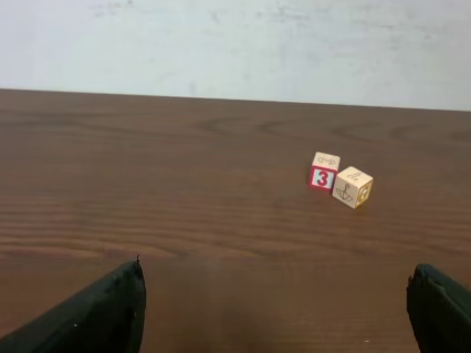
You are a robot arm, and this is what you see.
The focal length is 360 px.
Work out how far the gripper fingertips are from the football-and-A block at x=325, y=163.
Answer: Around 32 cm to the football-and-A block at x=325, y=163.
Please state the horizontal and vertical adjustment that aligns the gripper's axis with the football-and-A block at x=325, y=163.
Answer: Move the gripper 5 cm right and 11 cm down.
